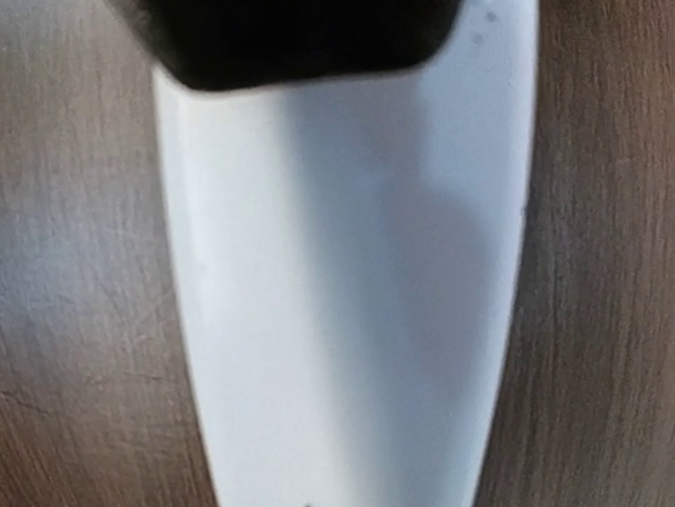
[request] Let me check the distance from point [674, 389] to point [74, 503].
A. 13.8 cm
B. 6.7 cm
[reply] A. 13.8 cm
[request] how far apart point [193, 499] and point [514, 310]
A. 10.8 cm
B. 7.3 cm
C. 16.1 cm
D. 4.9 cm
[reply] B. 7.3 cm
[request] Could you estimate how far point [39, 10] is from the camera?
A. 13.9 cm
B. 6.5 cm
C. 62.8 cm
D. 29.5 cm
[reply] B. 6.5 cm
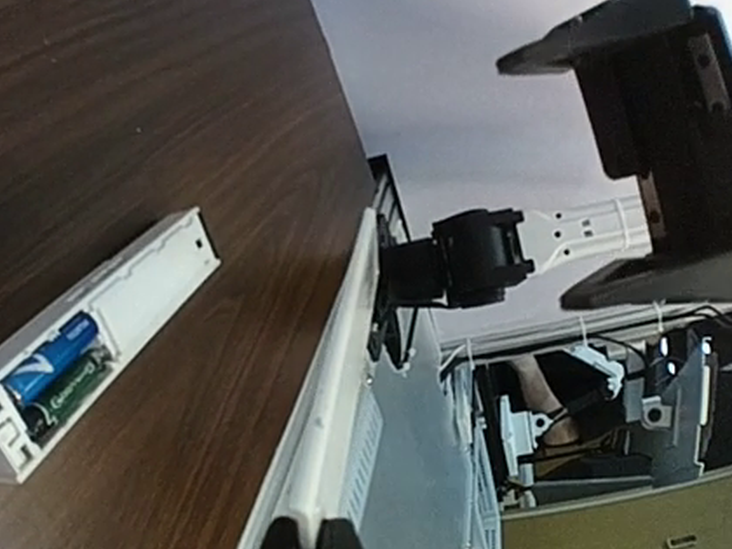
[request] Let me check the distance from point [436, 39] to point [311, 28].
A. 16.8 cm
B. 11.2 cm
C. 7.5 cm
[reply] A. 16.8 cm
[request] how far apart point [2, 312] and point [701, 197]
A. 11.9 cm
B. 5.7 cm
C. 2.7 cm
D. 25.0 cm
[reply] D. 25.0 cm
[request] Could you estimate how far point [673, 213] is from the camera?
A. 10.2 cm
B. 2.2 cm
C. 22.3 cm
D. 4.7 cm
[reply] C. 22.3 cm
